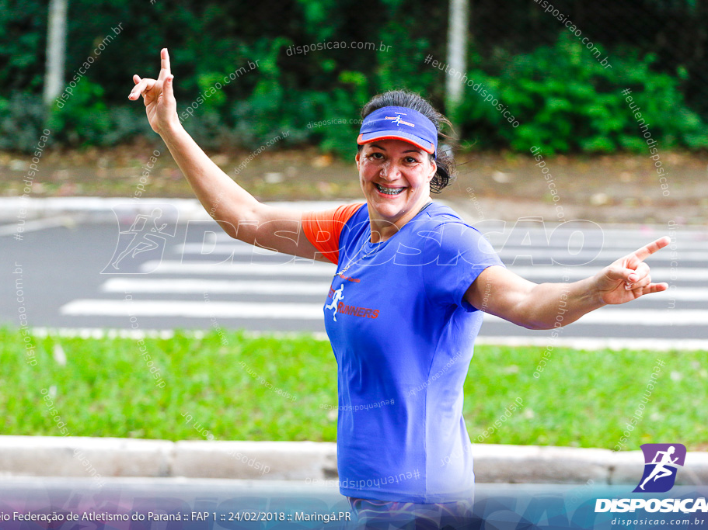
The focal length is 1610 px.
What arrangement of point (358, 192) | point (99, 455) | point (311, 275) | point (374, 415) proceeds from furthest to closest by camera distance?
point (358, 192) → point (311, 275) → point (99, 455) → point (374, 415)

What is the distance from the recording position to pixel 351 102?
28469 millimetres

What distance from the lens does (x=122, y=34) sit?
30168 mm

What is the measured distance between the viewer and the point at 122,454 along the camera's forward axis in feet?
26.5

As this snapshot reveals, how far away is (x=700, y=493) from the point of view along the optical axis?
23.8 feet

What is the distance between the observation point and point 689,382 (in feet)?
33.2

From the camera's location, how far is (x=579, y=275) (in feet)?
52.9

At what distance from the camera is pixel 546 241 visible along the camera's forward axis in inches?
805

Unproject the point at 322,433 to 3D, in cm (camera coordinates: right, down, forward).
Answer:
(-16, 89, 850)

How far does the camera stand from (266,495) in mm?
7143

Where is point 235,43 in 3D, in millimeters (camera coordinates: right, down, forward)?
(-2188, -4117, 29725)

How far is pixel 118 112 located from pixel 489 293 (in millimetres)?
25441

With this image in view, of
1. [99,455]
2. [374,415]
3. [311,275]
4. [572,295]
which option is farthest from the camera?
[311,275]

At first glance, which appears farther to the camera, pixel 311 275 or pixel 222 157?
pixel 222 157

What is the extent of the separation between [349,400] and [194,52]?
83.5 ft

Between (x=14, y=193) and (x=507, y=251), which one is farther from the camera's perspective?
(x=14, y=193)

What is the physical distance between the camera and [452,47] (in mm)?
28915

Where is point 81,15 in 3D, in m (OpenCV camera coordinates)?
(-5.03, -4.62, 29.60)

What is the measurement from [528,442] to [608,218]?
14.0 m

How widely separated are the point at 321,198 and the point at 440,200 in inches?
69.2

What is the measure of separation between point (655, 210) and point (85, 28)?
12125 mm

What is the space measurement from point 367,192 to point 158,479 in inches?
150

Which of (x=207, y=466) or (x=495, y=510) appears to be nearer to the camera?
(x=495, y=510)
